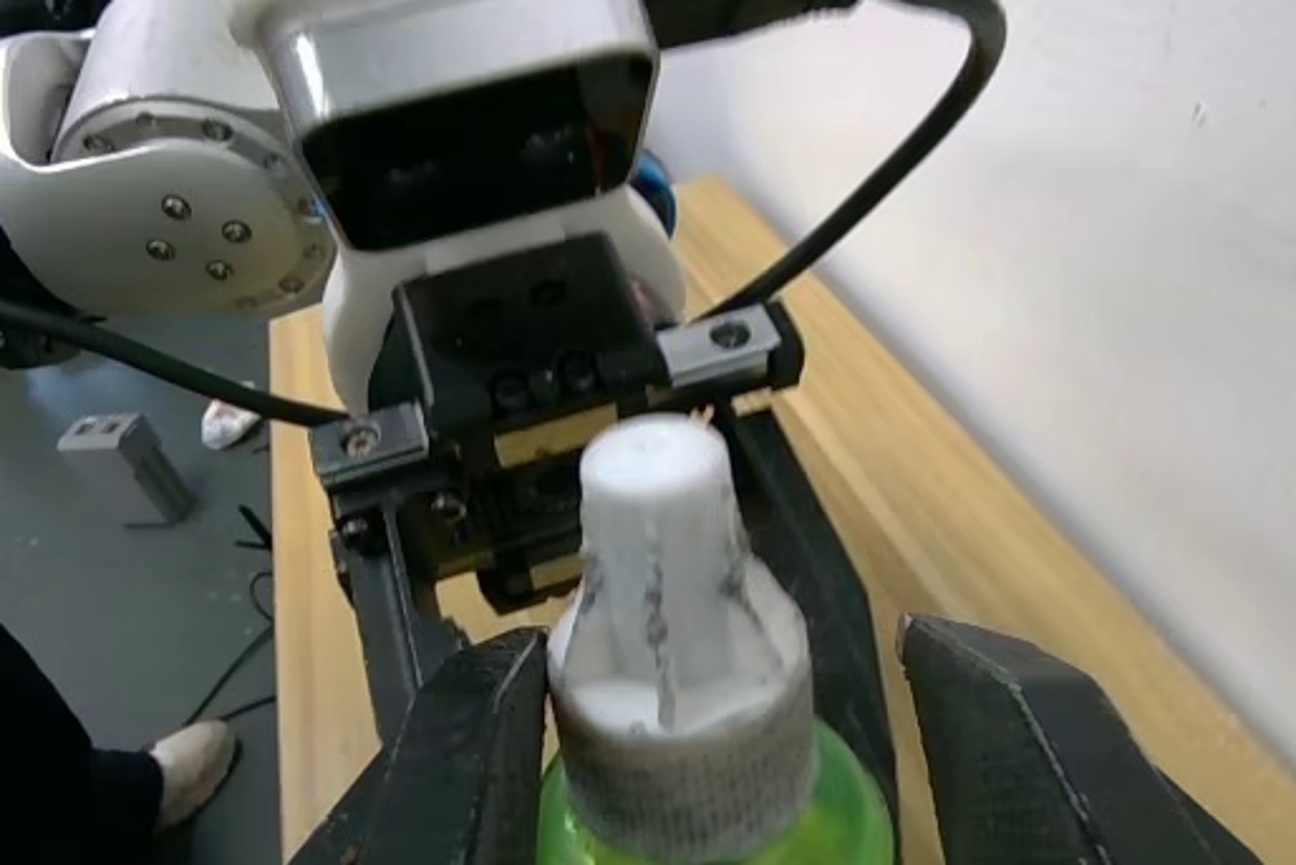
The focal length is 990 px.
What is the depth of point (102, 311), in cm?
22.3
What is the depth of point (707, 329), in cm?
15.0
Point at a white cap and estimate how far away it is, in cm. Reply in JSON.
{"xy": [682, 684], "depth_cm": 8.6}
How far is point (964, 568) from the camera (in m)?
0.342
